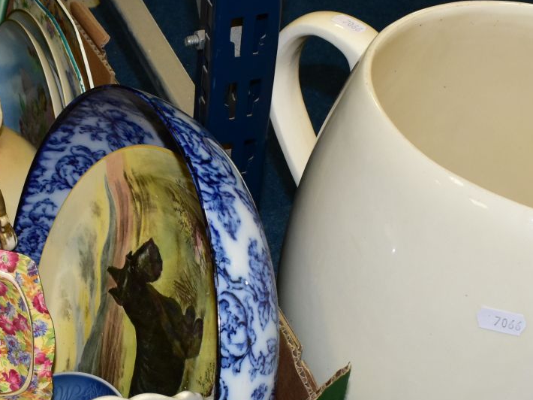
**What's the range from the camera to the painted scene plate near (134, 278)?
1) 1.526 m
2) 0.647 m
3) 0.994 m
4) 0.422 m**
3) 0.994 m

